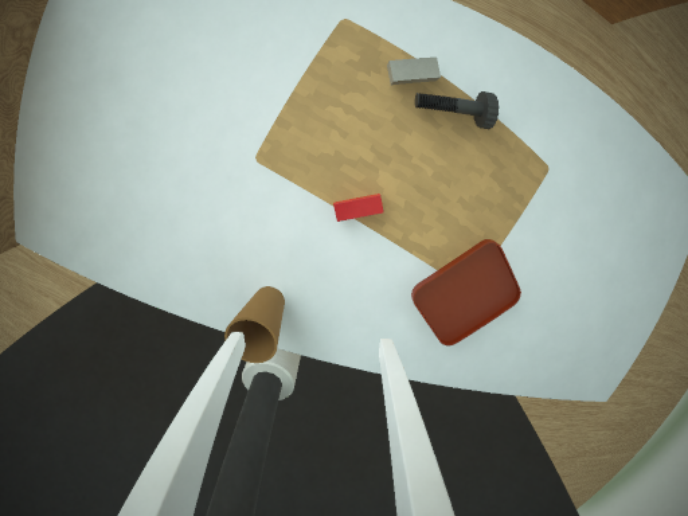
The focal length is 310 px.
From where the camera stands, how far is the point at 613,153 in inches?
14.37

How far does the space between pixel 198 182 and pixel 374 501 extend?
64.9 centimetres

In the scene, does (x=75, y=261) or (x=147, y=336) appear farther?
(x=147, y=336)

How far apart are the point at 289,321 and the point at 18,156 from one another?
653 mm

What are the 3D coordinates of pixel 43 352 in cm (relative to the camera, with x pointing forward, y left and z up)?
(48.6, 72.3, -22.8)

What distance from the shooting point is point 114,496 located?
0.317 meters

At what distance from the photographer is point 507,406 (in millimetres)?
884

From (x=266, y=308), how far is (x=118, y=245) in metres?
0.290

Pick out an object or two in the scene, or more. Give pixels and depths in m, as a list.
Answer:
- block (358, 207): 0.388 m
- tray (466, 293): 0.442 m
- cup (254, 333): 0.406 m
- bolt (479, 108): 0.326 m

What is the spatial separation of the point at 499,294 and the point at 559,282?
124 millimetres

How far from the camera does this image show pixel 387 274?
1.435ft

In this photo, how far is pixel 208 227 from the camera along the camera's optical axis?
416 mm

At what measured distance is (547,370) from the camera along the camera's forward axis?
506 millimetres

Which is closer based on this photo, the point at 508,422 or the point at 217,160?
the point at 217,160

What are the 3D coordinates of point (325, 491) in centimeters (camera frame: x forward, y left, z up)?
(49.2, 3.5, -45.1)

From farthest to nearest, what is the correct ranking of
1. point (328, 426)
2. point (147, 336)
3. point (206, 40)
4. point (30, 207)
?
point (147, 336) → point (328, 426) → point (30, 207) → point (206, 40)

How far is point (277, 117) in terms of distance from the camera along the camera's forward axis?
1.198ft

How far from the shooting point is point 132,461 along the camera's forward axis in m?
0.396
